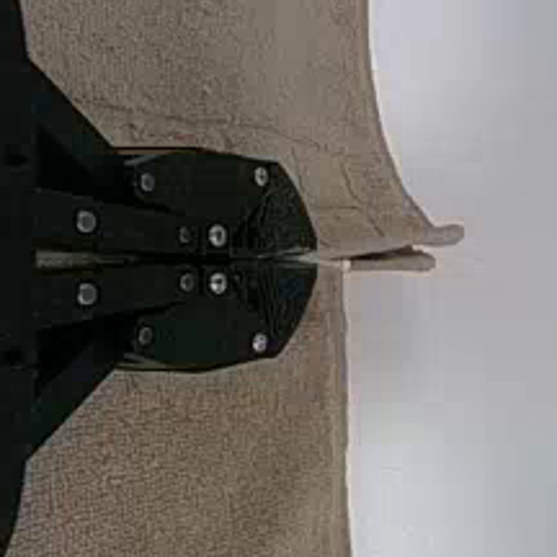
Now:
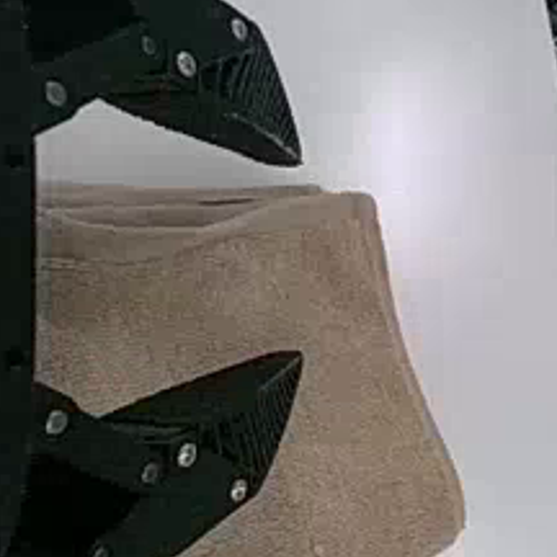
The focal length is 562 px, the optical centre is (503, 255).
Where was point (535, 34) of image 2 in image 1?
out of view
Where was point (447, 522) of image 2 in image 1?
moved
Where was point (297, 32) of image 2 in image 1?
out of view
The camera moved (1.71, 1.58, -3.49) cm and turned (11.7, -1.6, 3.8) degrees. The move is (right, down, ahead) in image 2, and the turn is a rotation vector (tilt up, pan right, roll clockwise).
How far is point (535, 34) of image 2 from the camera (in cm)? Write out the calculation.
Match in image 1: out of view, so can't triangulate
Estimated depth ~ 59.8 cm
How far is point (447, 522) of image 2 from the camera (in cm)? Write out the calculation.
Match in image 1: it moved, so can't triangulate
Estimated depth ~ 30.8 cm
